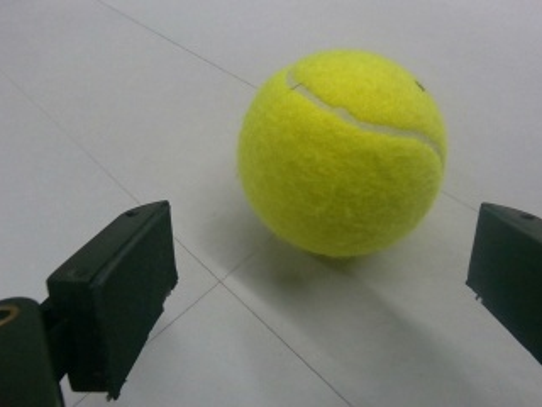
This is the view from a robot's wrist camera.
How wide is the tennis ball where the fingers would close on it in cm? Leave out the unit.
5.8
